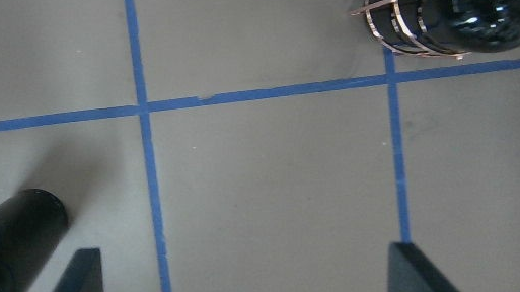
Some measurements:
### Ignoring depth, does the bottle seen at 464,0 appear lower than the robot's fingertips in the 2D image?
No.

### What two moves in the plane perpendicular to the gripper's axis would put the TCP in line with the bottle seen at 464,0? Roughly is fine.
Move the gripper 15 cm right and 10 cm up.

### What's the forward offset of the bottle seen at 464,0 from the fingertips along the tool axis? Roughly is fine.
About 14 cm along the axis.

